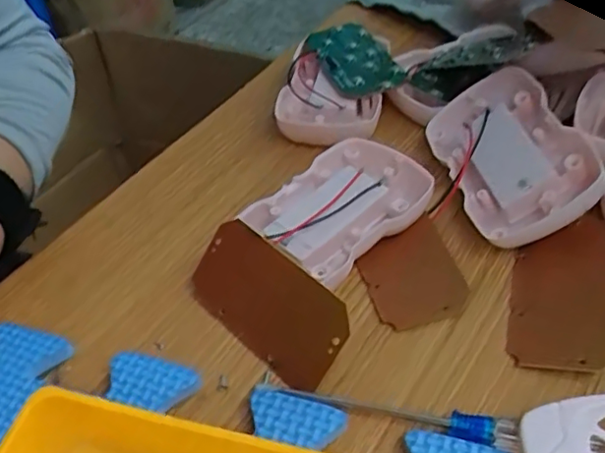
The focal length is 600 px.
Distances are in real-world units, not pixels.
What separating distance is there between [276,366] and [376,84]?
6.55 inches

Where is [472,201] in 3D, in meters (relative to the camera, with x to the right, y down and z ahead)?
(0.076, -0.011, 0.267)

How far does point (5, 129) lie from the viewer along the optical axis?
278 mm

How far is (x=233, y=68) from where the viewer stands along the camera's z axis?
0.84m

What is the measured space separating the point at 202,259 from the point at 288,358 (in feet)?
0.20

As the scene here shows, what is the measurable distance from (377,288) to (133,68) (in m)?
0.85

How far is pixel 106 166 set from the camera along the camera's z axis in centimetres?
109.2

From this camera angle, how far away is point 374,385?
0.723ft

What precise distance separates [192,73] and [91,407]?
31.44 inches

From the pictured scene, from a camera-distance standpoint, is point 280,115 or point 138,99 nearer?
point 280,115

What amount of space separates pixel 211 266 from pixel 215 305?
0.02 metres

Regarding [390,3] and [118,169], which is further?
[118,169]

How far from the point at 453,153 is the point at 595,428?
0.14 metres

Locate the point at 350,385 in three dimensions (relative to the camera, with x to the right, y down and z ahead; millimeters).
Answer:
(18, 58, 220)

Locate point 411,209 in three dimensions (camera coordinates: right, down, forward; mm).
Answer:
(48, -7, 262)

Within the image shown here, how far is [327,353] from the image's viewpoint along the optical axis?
215 millimetres

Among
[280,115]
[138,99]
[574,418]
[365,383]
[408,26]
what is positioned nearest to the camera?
[574,418]

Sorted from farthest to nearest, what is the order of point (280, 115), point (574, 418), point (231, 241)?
point (280, 115) > point (231, 241) > point (574, 418)

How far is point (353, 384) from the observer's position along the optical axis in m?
0.22

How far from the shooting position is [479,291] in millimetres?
242

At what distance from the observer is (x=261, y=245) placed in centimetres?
23.6

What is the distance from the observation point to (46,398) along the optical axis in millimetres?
169

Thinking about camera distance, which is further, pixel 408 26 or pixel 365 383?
pixel 408 26
